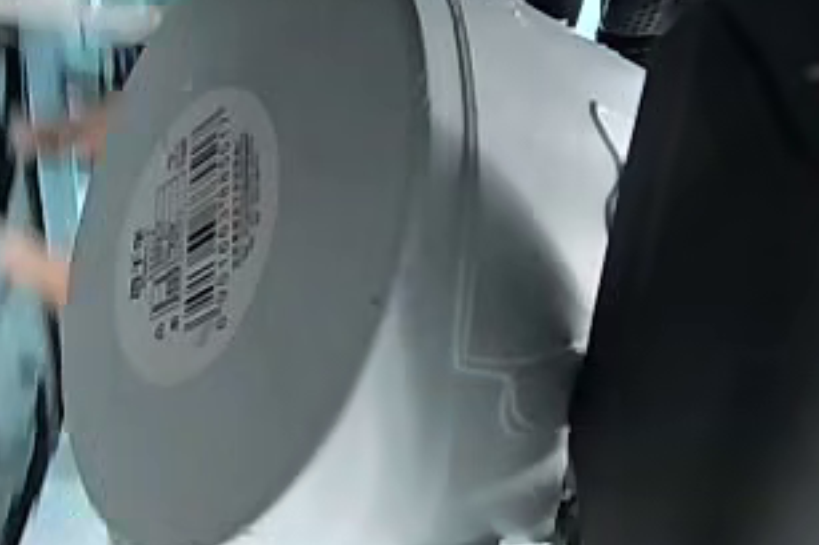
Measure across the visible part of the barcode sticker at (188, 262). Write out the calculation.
True size ≈ 3.3 cm
Endpoints: (155, 381), (238, 91)
Size in pixels = √((238 − 155)² + (381 − 91)²) = 302 px
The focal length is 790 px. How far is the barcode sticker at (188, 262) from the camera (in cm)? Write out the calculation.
Depth = focal length × true size / size in pixels = 790 × 3.3 / 302 = 8.6 cm
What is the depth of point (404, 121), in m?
0.070
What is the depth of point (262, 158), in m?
0.082
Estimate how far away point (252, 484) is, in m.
0.070
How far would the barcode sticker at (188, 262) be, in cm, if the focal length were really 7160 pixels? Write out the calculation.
Depth = focal length × true size / size in pixels = 7160 × 3.3 / 302 = 78.2 cm
